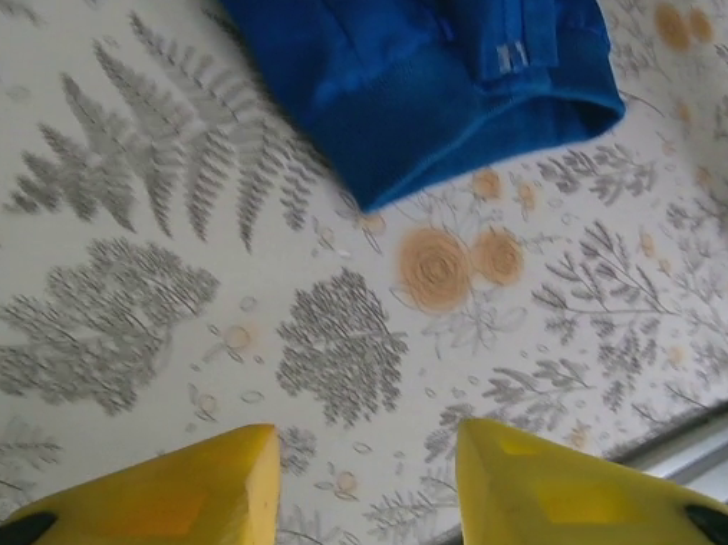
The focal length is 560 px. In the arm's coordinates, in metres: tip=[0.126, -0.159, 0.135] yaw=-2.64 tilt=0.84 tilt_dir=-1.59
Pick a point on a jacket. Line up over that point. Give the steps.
Jacket: pixel (427, 35)
Spot straight below the gripper: (201, 417)
Offset right in the picture ≈ 0.070 m
Offset up in the picture ≈ 0.146 m
Picture right, in the arm's axes = (cos(yaw), sin(yaw)) = (cos(-2.64), sin(-2.64)) = (-0.877, -0.481)
Picture up, in the arm's axes = (-sin(yaw), cos(yaw)) = (0.481, -0.877)
Move = offset right · picture right + offset up · picture up = 0.070 · (-0.877, -0.481) + 0.146 · (0.481, -0.877) = (0.009, -0.162) m
Goal = tip + move = (0.126, -0.159) + (0.009, -0.162) = (0.135, -0.321) m
Distance to move = √(0.009² + (-0.162)²) = 0.162 m
Lined up before the move (within 0.02 m)? 0.162 ≥ 0.02, so no
